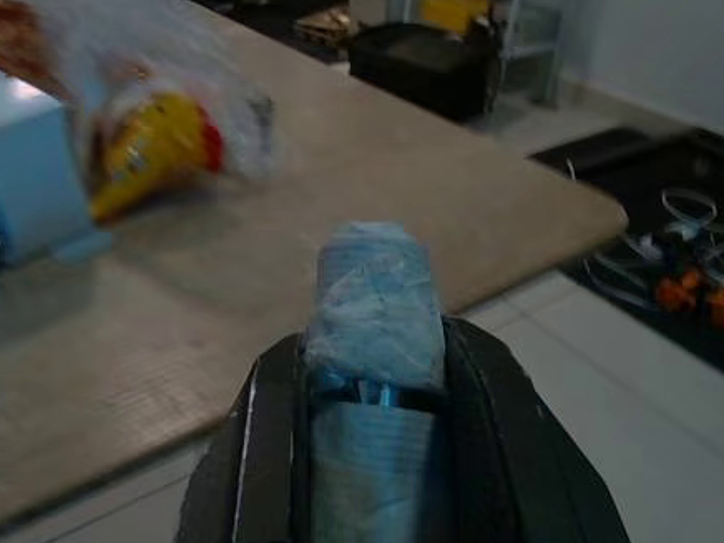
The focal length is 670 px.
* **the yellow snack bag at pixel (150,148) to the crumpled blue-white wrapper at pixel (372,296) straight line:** 28.9 centimetres
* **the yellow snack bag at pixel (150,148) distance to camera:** 35.5 centimetres
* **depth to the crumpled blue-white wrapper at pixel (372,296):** 9.9 centimetres
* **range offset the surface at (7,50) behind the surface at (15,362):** 9.7 centimetres
